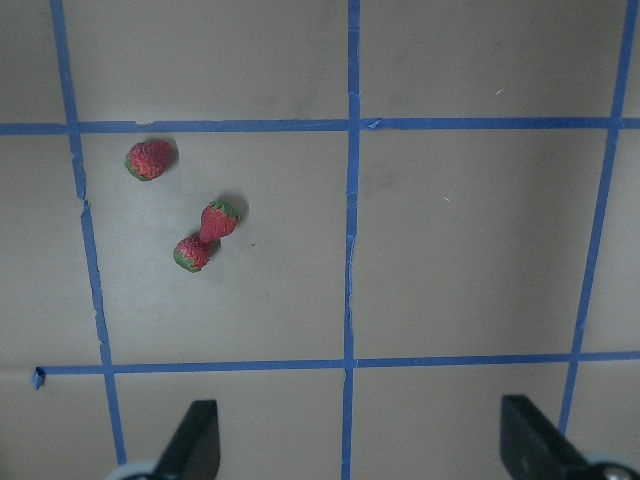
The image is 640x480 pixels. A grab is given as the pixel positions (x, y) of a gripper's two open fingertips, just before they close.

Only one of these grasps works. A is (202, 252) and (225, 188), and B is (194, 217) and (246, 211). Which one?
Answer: B

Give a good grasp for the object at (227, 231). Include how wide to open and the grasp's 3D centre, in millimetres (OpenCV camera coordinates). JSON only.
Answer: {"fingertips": [[196, 200], [244, 233]], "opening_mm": 52, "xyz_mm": [-91, -22, 420]}

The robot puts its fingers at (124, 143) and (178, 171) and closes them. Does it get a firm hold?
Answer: Yes

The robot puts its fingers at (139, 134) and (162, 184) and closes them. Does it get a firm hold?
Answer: Yes

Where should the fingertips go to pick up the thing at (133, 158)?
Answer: [[136, 130], [162, 188]]

